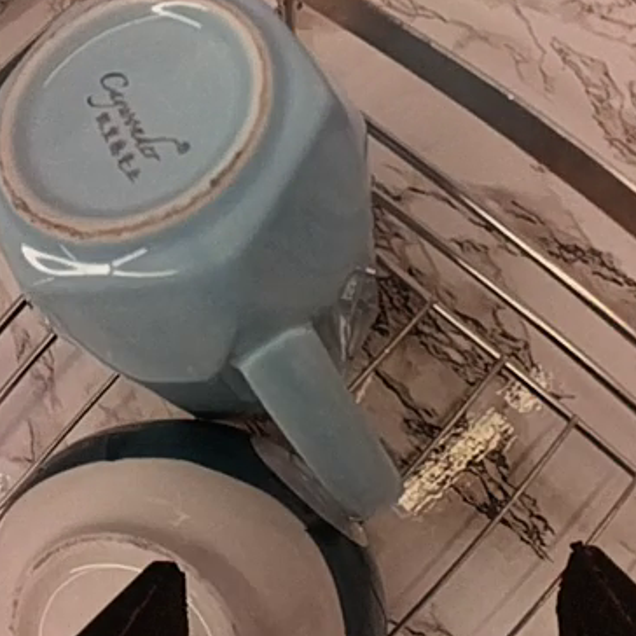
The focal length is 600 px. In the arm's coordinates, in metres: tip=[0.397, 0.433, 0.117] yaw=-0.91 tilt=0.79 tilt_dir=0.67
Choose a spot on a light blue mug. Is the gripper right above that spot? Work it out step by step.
Light blue mug: at (172, 159)
Spot straight below the gripper: (369, 567)
Error right in the image ≈ -0.028 m
Error up in the image ≈ 0.065 m
Image right, in the arm's axes = (cos(yaw), sin(yaw)) = (cos(-0.91), sin(-0.91)) = (0.614, -0.790)
Image up, in the arm's axes = (-sin(yaw), cos(yaw)) = (0.790, 0.614)
Move = error right * image right + error up * image up = -0.028 * (0.614, -0.790) + 0.065 * (0.790, 0.614) = (0.034, 0.062) m
New position = tip + move = (0.397, 0.433) + (0.034, 0.062) = (0.431, 0.495) m
Length of the move = sqrt(0.034^2 + 0.062^2) = 0.071 m
Lined up (within 0.02 m)? 0.071 >= 0.02, so no
